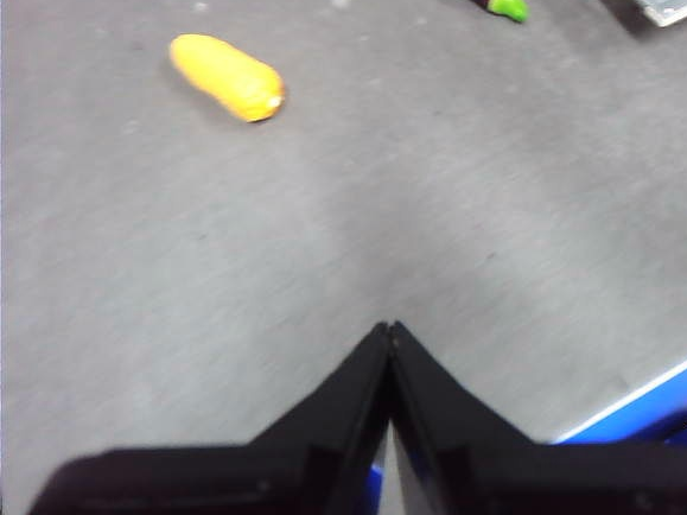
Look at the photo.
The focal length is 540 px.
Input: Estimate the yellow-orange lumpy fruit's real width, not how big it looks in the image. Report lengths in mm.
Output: 47
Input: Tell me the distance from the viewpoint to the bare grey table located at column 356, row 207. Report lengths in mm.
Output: 424
